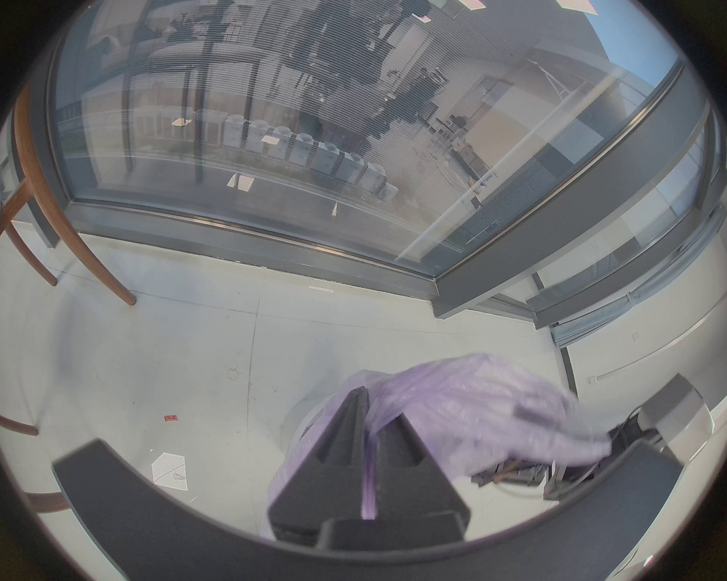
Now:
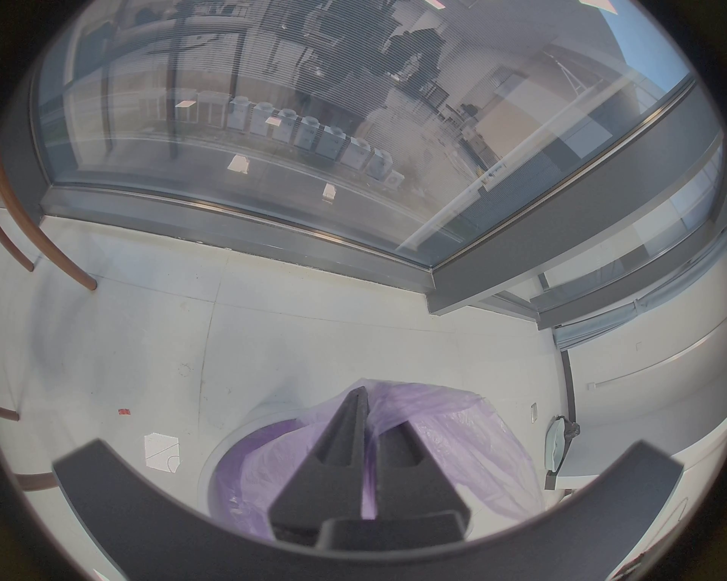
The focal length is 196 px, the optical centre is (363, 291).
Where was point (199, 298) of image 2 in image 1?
[242, 310]
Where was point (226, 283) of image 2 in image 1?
[264, 297]
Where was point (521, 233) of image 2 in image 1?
[509, 244]
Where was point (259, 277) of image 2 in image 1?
[292, 291]
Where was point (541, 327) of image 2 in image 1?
[538, 326]
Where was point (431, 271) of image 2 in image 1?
[434, 280]
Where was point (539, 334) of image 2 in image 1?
[537, 334]
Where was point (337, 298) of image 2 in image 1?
[358, 307]
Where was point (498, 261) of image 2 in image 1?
[491, 268]
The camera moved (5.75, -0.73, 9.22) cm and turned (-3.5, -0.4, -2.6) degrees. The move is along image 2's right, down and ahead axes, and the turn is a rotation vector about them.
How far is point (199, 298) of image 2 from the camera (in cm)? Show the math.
Same point in image 1: (242, 310)
Lens distortion: too large to triangulate
Estimated depth ≈ 34.9 cm
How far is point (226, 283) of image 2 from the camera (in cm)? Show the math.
Same point in image 1: (264, 297)
Lens distortion: too large to triangulate
Estimated depth ≈ 39.1 cm
